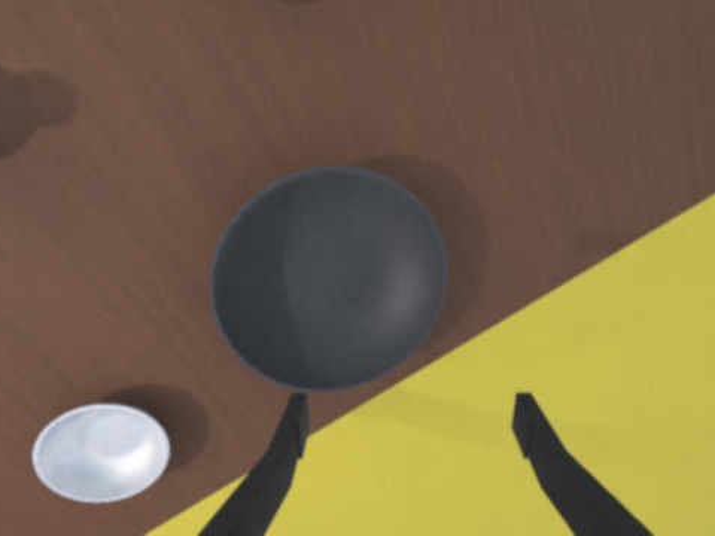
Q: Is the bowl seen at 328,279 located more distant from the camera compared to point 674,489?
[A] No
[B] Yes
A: A
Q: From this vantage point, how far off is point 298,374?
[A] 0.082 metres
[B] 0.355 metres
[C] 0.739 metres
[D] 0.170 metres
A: B
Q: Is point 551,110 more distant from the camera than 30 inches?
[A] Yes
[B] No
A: B
